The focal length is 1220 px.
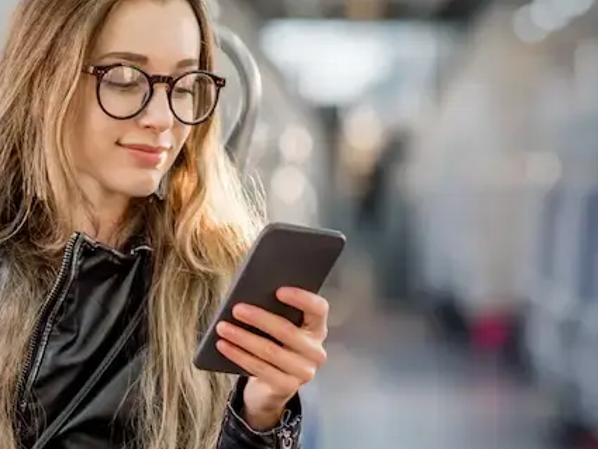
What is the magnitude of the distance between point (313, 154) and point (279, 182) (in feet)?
27.9

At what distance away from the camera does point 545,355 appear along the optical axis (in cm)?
527

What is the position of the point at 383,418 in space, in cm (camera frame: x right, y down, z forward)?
(43, 99, 623)

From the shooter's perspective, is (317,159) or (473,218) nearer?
(473,218)

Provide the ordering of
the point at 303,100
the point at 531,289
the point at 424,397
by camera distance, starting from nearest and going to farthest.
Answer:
the point at 531,289
the point at 424,397
the point at 303,100

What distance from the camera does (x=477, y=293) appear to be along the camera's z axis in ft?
28.7

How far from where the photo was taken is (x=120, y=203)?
137 centimetres

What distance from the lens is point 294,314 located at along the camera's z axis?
1.13 metres

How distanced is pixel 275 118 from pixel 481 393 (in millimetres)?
2369

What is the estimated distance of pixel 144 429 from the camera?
1.30m

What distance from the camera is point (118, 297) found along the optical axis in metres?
1.32

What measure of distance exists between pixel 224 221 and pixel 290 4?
41.0 feet

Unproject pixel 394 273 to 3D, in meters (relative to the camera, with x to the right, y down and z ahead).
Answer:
(1.17, 0.60, 14.90)

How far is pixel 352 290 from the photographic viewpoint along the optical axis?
50.1ft

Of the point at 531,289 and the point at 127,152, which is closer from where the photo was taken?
the point at 127,152

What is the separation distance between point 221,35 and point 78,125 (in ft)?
1.08

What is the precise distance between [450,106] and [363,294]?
3798mm

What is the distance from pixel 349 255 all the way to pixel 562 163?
10378 mm

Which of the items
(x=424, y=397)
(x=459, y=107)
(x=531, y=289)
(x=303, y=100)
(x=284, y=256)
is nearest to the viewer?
(x=284, y=256)

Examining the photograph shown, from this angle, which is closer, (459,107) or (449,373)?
(449,373)

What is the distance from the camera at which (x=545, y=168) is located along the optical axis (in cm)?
637

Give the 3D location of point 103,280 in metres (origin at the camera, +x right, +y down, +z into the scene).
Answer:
(-0.21, 0.06, 1.31)

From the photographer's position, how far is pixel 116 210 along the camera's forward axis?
1371 mm
